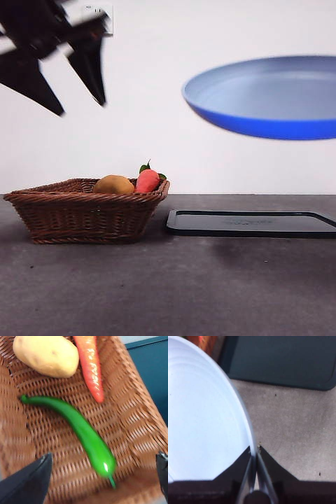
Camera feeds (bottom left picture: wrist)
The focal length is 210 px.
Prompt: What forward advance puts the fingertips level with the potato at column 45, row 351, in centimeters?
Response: Around 18.4 cm forward.

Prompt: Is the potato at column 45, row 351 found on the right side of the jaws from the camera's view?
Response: no

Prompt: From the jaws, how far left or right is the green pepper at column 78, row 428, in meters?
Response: About 0.034 m left, I think.

